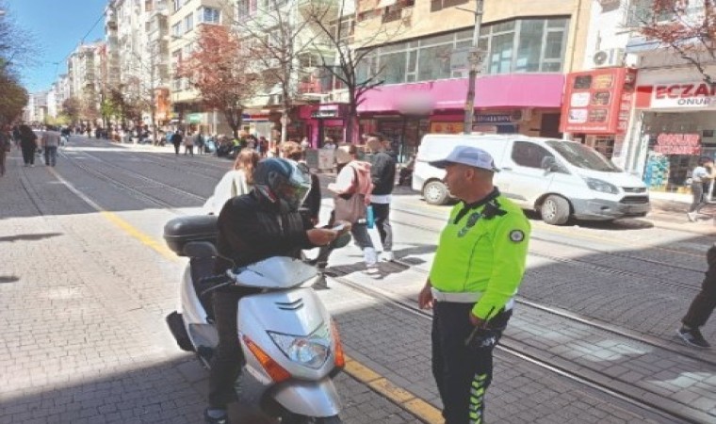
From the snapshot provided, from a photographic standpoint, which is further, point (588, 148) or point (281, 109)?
point (281, 109)

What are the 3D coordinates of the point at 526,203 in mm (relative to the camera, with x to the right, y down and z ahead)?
(3900, -208, 11711)

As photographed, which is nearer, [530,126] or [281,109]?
[530,126]

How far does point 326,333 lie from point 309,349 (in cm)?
16

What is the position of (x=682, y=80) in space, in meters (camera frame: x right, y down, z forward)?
(10.22, -4.14, 15.91)

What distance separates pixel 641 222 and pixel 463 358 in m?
11.3

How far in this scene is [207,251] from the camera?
3.12 m

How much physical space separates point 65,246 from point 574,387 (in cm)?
676

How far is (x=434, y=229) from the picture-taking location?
32.2ft

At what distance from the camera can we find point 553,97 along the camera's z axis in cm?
1914

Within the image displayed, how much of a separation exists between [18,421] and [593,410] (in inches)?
143

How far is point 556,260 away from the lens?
24.7 ft

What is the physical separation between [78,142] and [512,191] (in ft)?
154

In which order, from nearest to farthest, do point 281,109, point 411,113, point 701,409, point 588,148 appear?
point 701,409 < point 588,148 < point 411,113 < point 281,109

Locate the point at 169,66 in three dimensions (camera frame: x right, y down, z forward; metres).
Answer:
(-20.06, -15.46, 53.62)

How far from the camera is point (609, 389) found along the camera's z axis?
3709 mm

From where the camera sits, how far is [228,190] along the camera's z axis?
18.0 ft

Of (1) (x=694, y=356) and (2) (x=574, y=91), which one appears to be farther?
(2) (x=574, y=91)

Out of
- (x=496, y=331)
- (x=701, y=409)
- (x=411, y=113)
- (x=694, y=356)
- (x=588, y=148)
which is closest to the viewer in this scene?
(x=496, y=331)

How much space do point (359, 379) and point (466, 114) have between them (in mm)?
14120

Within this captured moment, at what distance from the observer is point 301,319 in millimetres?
2523

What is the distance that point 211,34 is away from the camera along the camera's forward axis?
32.7 metres

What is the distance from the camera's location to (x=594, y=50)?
715 inches
